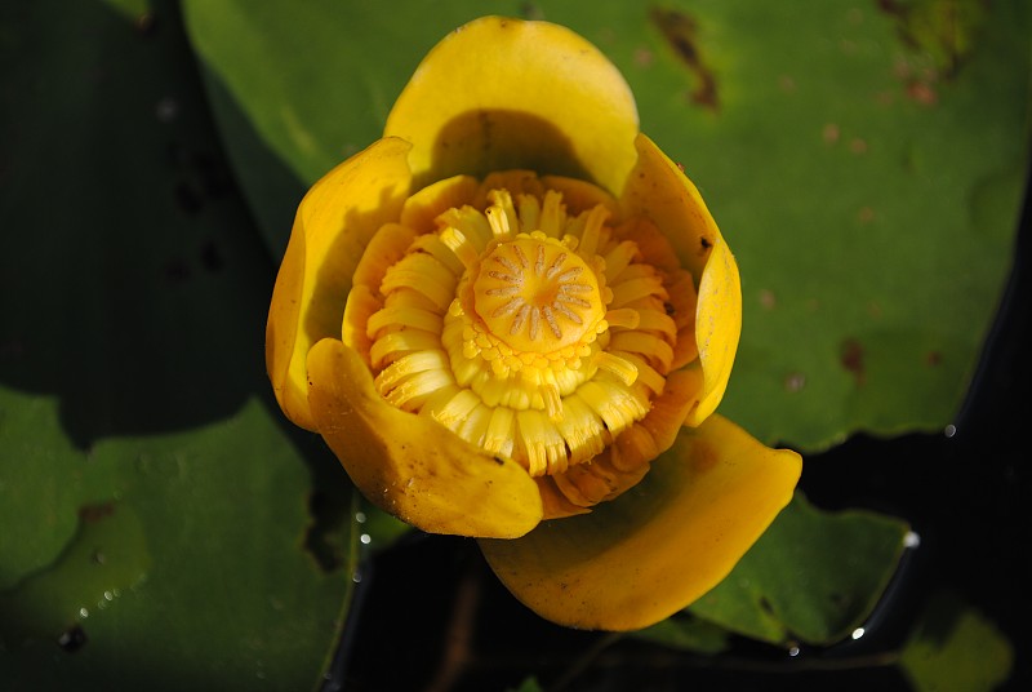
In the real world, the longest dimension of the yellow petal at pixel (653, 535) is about 0.026 m.
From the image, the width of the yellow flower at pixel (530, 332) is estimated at 0.051 m.
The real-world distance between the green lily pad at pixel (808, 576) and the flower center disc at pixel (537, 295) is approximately 0.046 m.
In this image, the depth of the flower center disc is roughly 0.119 m.
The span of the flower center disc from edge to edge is 0.011 m.
